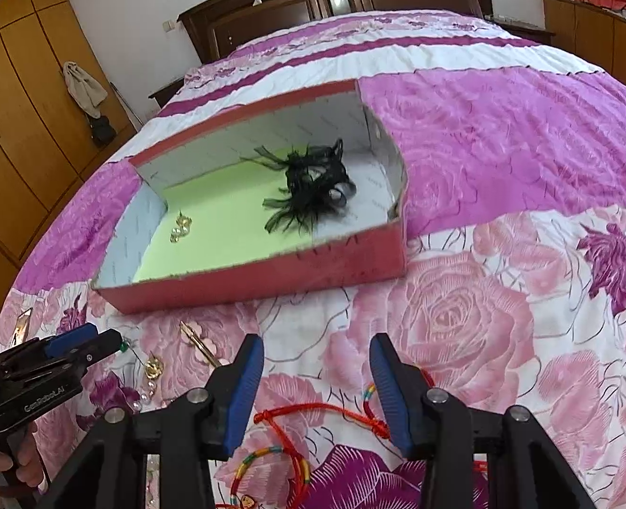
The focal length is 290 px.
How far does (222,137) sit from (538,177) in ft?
1.022

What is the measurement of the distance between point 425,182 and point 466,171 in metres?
0.041

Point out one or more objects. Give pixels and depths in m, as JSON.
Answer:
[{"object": "red box", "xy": [267, 277], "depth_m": 0.178}, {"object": "floral bedspread", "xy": [528, 185], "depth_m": 0.197}, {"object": "black feathered hairpiece", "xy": [314, 185], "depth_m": 0.227}]

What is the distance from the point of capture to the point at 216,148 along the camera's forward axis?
283 millimetres

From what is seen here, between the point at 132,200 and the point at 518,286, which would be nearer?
the point at 518,286

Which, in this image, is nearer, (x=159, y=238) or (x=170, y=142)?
(x=170, y=142)

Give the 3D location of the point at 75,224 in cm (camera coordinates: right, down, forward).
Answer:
(-48.1, -6.8, 44.2)

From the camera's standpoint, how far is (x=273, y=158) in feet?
0.921

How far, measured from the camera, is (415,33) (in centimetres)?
76.3

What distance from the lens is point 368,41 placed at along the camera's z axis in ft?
2.445

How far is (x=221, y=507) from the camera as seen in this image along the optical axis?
114mm

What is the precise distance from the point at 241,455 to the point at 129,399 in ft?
0.381

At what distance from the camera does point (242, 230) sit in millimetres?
262

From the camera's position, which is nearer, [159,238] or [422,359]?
[422,359]

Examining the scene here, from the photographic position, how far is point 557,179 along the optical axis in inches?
7.82

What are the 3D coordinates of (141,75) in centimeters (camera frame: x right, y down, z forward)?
(-134.8, -143.4, 168.4)

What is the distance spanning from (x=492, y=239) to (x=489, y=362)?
8.9cm

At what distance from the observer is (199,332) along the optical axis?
0.204 m
